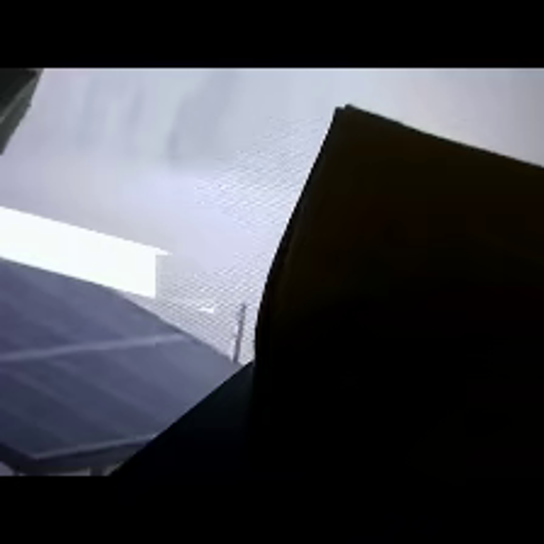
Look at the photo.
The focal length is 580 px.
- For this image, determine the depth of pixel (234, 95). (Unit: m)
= 0.246
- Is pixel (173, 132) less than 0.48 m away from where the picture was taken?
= Yep
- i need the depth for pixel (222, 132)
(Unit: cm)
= 25.1
